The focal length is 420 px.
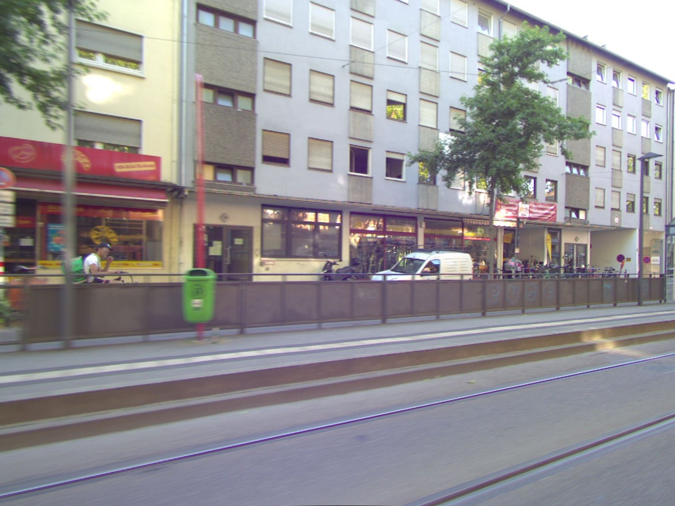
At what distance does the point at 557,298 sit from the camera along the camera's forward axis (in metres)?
11.1

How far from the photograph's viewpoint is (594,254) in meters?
32.9

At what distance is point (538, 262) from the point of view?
21116 mm

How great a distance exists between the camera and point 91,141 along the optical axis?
1384cm

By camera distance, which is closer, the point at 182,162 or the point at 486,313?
the point at 486,313

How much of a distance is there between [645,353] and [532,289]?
3.84 meters

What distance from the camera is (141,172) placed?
13.7m

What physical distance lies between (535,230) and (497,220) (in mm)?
6131

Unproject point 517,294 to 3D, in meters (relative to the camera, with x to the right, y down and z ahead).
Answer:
(4.44, 0.99, 10.20)

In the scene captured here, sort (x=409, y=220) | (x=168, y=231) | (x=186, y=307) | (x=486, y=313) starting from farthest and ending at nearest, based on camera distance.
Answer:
(x=409, y=220), (x=168, y=231), (x=486, y=313), (x=186, y=307)

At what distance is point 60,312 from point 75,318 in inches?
7.9

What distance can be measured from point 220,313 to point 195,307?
861 millimetres

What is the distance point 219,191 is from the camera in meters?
14.3

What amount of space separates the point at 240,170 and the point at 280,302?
10.4m

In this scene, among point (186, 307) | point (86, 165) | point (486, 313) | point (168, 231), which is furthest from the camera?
point (168, 231)

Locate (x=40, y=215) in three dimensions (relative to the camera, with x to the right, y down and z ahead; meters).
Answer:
(-9.26, -1.11, 13.14)

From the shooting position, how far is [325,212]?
18.3 metres

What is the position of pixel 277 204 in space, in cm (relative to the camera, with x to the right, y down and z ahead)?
(-243, -190, 1697)

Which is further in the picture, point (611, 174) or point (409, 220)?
point (611, 174)

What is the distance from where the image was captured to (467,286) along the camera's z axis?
9382 mm

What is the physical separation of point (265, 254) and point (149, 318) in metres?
10.6

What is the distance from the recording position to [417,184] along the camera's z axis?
66.8 feet

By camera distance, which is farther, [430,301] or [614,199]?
[614,199]
